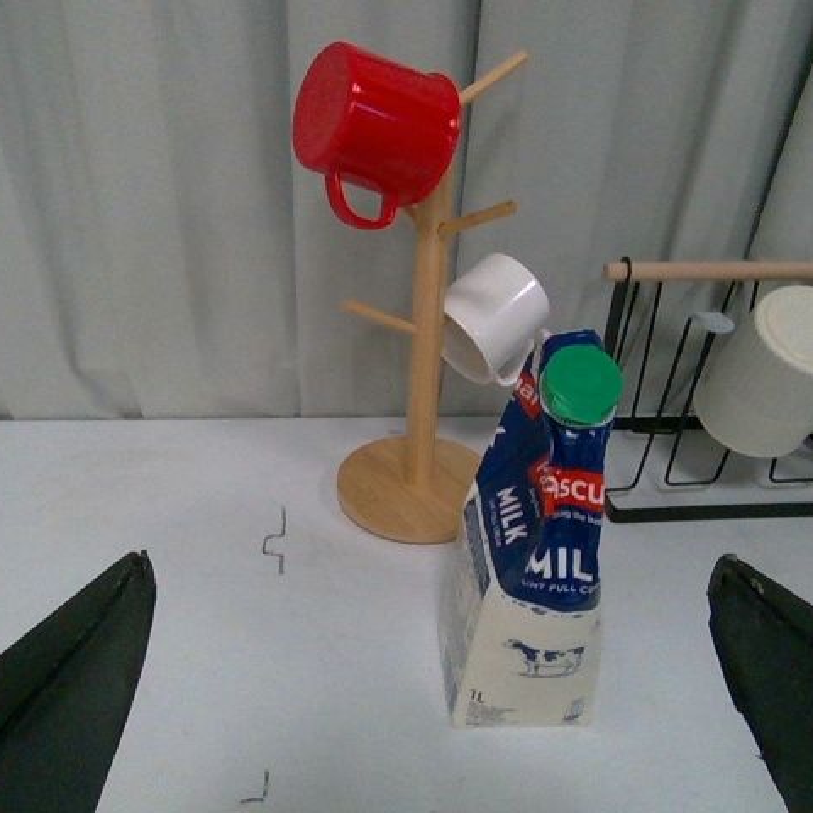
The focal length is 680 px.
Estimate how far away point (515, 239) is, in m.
0.502
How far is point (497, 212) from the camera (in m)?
0.376
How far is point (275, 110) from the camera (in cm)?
45.7
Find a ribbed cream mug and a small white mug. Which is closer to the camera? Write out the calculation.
Ribbed cream mug: at (790, 348), depth ≈ 40.2 cm
Small white mug: at (497, 312), depth ≈ 44.4 cm
Comparison: 40.2 < 44.4
Answer: ribbed cream mug
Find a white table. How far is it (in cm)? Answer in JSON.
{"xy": [71, 510], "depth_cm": 51.4}
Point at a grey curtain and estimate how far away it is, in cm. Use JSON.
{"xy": [71, 204], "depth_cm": 49.2}
